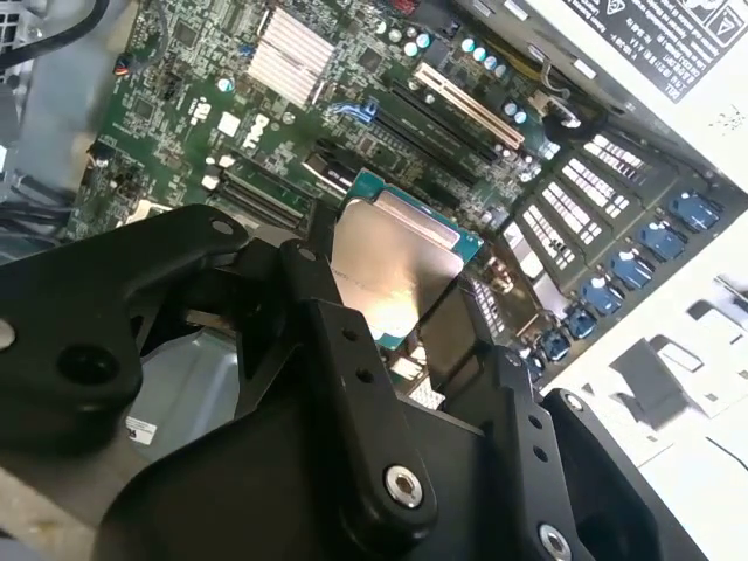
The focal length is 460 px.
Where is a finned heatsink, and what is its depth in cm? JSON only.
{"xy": [292, 55], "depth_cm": 29.3}
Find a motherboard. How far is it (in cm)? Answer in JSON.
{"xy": [265, 102], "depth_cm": 31.4}
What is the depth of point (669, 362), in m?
0.45
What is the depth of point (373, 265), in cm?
14.5
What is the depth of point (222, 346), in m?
0.43
